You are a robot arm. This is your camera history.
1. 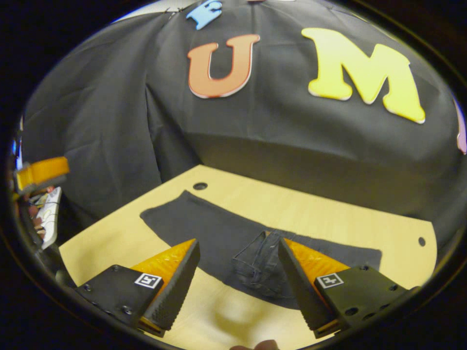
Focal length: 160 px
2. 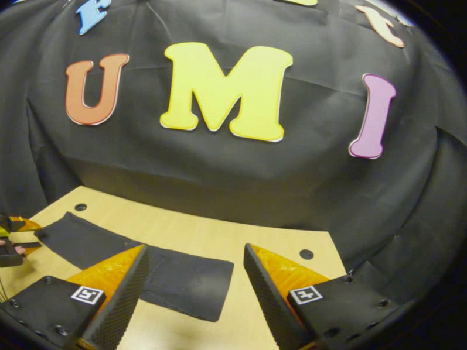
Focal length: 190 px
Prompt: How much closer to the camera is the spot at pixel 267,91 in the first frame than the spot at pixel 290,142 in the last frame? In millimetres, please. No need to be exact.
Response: 105

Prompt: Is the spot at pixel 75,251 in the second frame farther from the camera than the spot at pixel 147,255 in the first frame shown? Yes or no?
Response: Yes

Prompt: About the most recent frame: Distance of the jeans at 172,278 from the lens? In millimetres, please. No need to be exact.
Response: 400

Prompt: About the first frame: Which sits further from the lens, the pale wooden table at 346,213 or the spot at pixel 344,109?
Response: pale wooden table at 346,213

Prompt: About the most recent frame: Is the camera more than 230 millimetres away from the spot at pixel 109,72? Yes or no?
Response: Yes

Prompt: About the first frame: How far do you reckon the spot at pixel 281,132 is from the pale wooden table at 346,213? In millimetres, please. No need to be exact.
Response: 368

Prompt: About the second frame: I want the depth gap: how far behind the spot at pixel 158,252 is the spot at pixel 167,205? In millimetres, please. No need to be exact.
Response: 235

